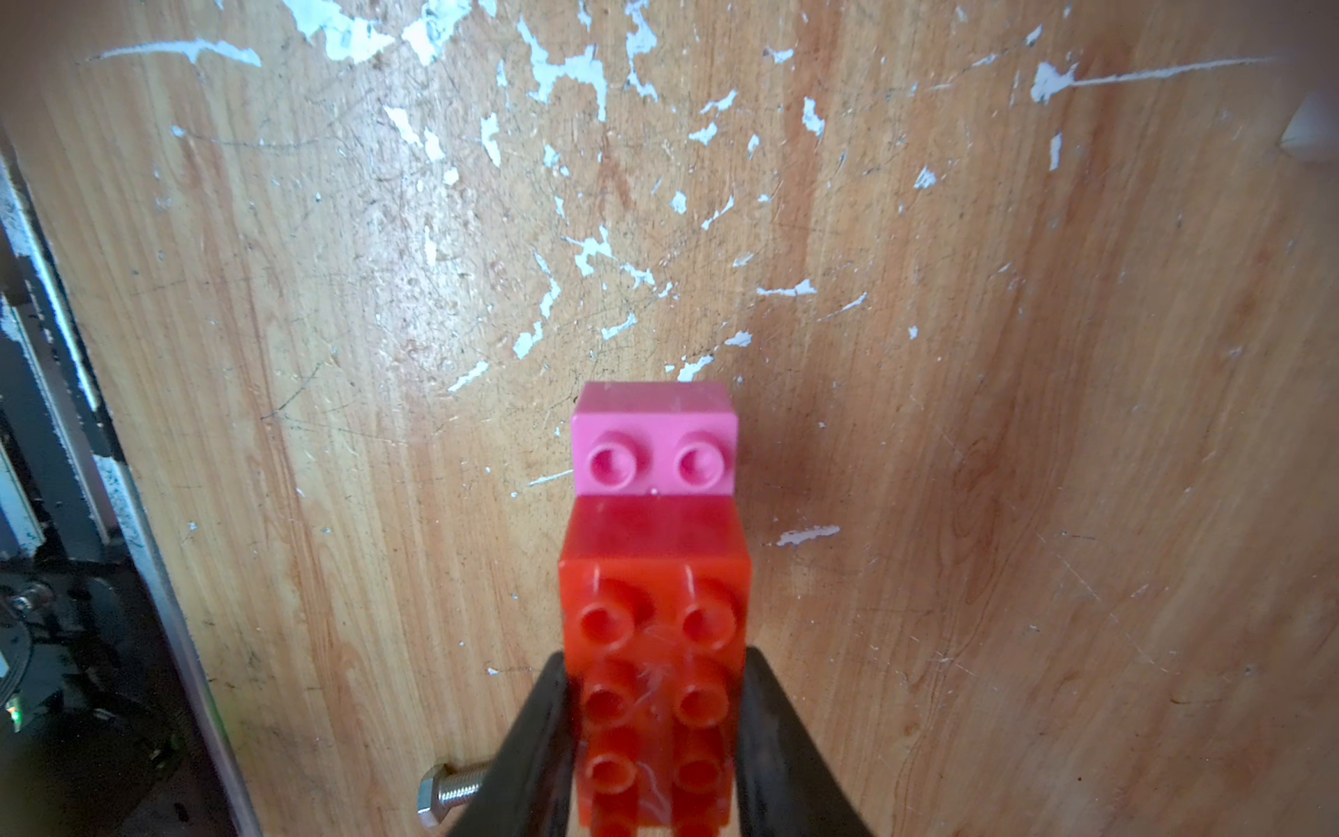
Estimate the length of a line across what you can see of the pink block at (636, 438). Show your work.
Real span ≈ 3.3 cm
Edges: (572, 438), (737, 438)
Span in the image = 737 - 572 = 165 px
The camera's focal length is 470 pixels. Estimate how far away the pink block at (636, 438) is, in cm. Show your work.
Depth = focal length × real span / span in the image = 470 × 3.3 / 165 = 9.4 cm
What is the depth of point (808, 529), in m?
0.197
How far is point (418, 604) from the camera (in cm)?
21.7
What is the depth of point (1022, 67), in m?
0.140
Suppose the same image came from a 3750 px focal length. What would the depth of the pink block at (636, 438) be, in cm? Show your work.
Depth = focal length × real span / span in the image = 3750 × 3.3 / 165 = 75.0 cm
